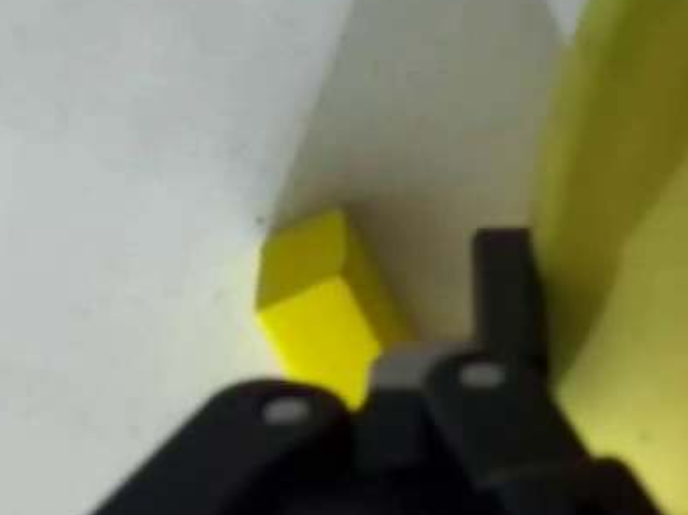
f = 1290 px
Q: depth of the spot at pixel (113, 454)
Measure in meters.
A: 0.220 meters.
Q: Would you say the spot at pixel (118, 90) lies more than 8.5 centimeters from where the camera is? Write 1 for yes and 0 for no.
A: 1
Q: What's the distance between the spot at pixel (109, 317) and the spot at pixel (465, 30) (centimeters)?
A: 7.3 centimeters.
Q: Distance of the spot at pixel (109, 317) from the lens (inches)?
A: 8.3 inches.
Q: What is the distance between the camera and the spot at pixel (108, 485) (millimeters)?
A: 222 millimeters.
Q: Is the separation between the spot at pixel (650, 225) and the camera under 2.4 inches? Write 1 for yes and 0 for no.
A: 0
